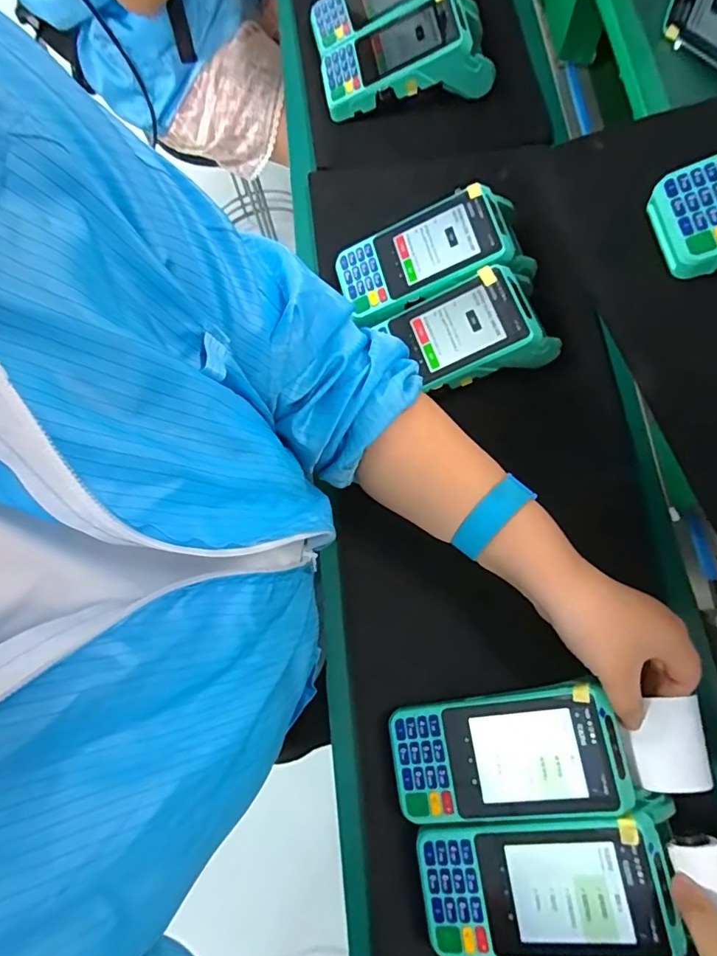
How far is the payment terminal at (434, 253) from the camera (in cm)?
43.7
